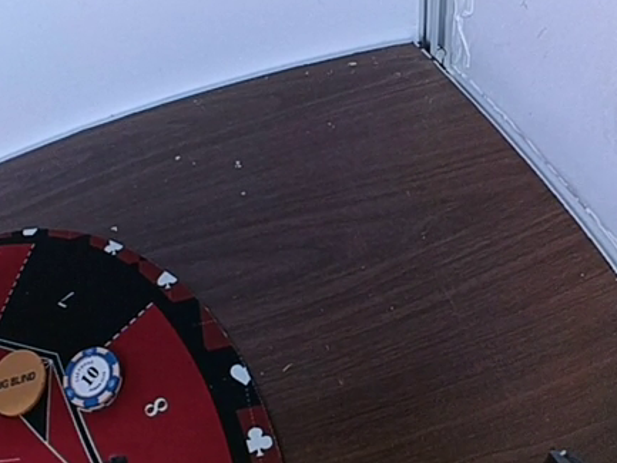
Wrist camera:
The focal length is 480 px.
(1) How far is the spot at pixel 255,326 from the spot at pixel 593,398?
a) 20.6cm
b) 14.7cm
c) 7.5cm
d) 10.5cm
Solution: a) 20.6cm
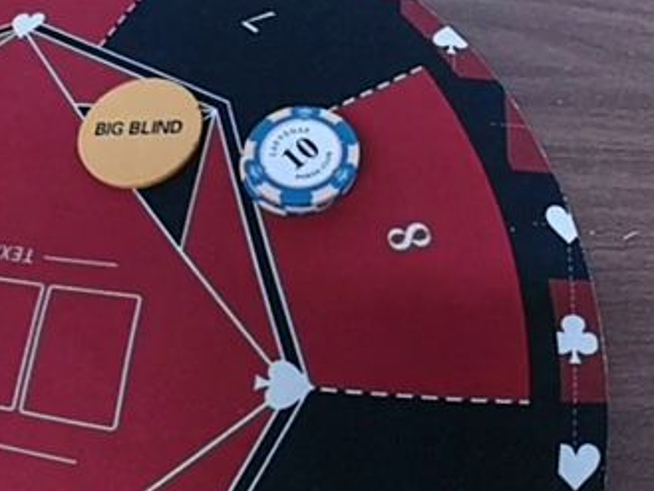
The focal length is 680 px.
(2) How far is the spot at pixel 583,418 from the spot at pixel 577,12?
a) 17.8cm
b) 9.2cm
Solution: a) 17.8cm
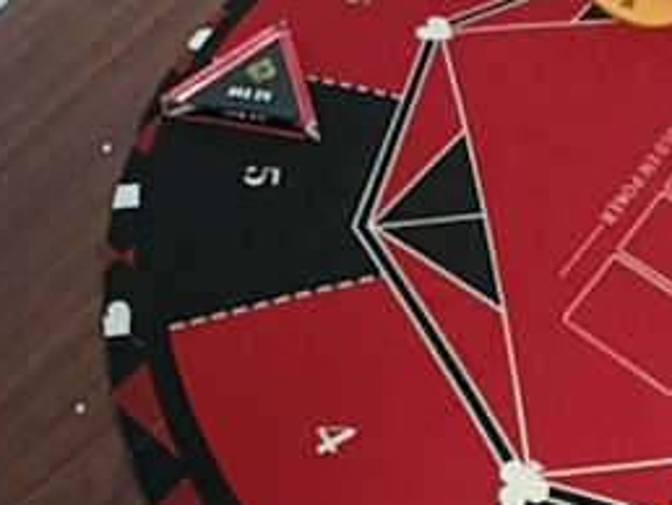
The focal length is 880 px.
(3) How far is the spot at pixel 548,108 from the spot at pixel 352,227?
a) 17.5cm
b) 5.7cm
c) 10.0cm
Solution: c) 10.0cm
